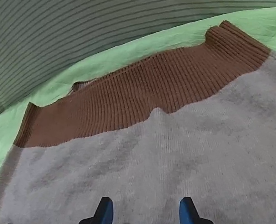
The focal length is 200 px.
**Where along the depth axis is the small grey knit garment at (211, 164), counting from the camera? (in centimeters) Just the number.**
15.7

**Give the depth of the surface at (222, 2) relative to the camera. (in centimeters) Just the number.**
22.6

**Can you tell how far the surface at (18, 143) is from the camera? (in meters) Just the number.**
0.301

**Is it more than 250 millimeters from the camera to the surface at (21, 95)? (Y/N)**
Y

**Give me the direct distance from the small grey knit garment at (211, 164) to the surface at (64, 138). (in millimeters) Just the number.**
197

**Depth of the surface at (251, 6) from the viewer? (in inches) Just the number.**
8.6

